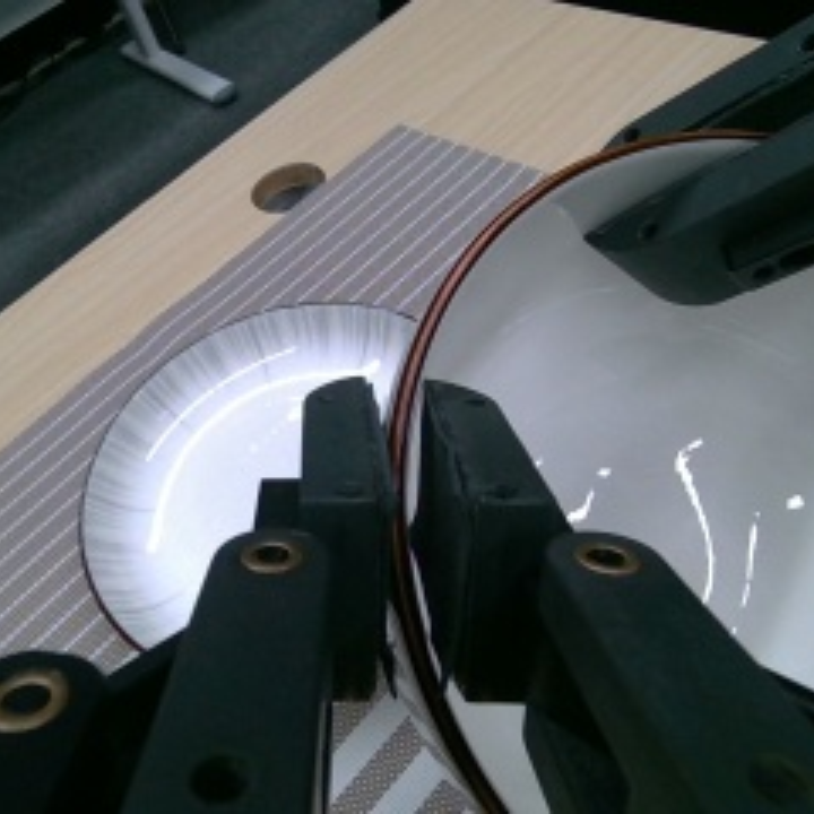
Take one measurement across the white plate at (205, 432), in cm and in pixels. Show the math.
Actual span ≈ 16.7 cm
Edges: (93, 583), (344, 306)
Apparent span = √((344 − 93)² + (583 − 306)²) = 374 px
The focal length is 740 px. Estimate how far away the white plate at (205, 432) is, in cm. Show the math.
Depth = focal length × actual span / apparent span = 740 × 16.7 / 374 = 33.0 cm
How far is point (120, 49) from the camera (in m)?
2.122
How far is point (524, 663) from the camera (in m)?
0.071
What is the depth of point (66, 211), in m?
1.730
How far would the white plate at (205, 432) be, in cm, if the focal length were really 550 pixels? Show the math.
Depth = focal length × actual span / apparent span = 550 × 16.7 / 374 = 24.6 cm
